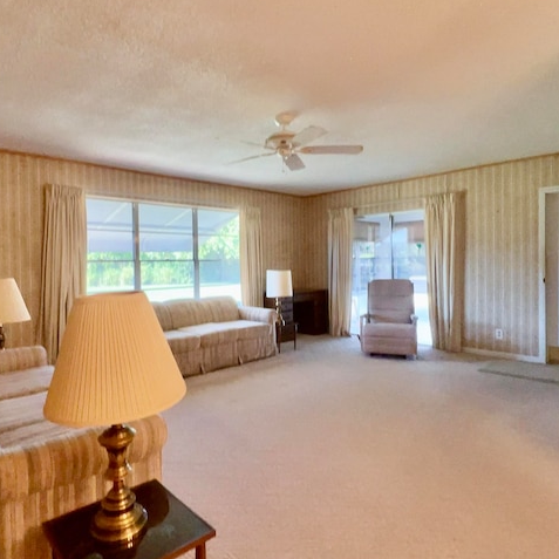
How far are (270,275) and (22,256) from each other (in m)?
3.04

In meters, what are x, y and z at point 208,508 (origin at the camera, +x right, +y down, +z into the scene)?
(-0.39, 1.23, 2.16)

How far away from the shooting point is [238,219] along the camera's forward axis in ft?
21.1

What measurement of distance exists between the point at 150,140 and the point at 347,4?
249 cm

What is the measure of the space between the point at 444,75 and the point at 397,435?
255 centimetres

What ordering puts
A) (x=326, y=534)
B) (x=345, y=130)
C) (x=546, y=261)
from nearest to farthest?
(x=326, y=534) < (x=345, y=130) < (x=546, y=261)

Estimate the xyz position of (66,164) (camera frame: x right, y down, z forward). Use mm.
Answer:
(-2516, -1355, 4442)

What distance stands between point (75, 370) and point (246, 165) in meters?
4.25

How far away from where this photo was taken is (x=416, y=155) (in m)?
4.76

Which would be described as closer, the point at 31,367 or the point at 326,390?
the point at 31,367

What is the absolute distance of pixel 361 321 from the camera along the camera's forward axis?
5.55 meters

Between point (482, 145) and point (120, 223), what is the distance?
14.4ft

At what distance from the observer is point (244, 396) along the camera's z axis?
3878 millimetres

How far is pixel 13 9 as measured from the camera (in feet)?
5.83

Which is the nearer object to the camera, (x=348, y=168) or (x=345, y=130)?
(x=345, y=130)

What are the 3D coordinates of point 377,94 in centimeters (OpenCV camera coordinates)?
(71, -137, 295)

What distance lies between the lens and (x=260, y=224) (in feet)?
22.0

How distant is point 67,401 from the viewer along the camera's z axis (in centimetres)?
107

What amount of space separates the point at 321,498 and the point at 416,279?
15.1 ft

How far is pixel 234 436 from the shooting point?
9.87 ft

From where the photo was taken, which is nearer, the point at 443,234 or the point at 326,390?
the point at 326,390

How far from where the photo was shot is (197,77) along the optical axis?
255 cm

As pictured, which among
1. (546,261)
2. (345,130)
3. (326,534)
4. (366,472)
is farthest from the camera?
(546,261)
